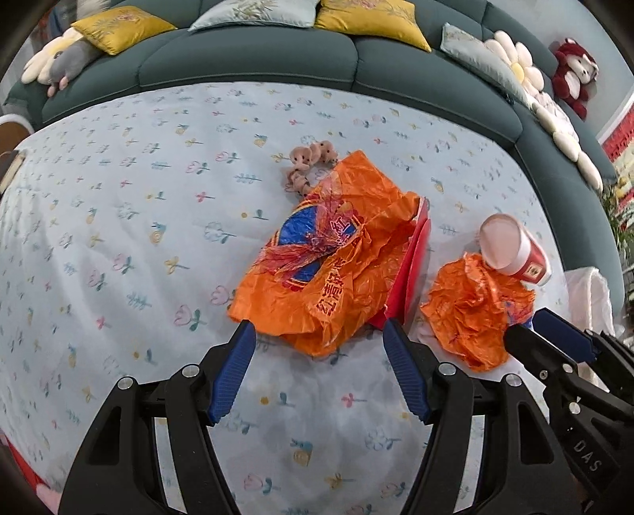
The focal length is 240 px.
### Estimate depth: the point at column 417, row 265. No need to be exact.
0.15 meters

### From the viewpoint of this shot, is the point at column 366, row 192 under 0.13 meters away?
No

